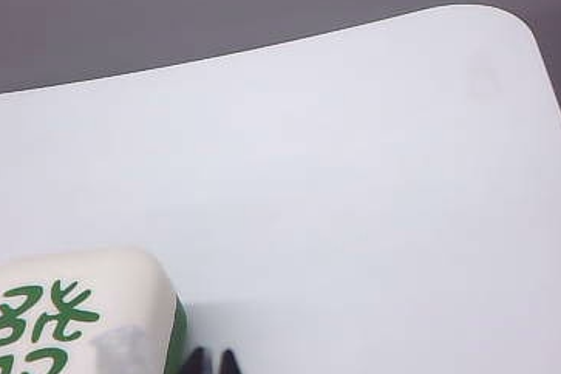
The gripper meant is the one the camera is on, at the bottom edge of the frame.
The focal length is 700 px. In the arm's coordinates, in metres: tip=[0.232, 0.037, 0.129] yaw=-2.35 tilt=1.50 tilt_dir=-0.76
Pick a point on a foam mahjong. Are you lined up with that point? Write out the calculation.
Foam mahjong: pixel (45, 353)
Spot straight below the gripper: below the picture
Gap right in the picture ≈ -0.112 m
Gap up in the picture ≈ 0.099 m
Picture right, in the arm's axes = (cos(yaw), sin(yaw)) = (cos(-2.35), sin(-2.35)) = (-0.703, -0.711)
Picture up, in the arm's axes = (-sin(yaw), cos(yaw)) = (0.711, -0.703)
Move = gap right × picture right + gap up × picture up = -0.112 × (-0.703, -0.711) + 0.099 × (0.711, -0.703) = (0.149, 0.010) m
Goal = tip + move = (0.232, 0.037) + (0.149, 0.010) = (0.381, 0.047) m
Distance to move = √(0.149² + 0.010²) = 0.149 m
Lined up (within 0.02 m)? 0.149 ≥ 0.02, so no
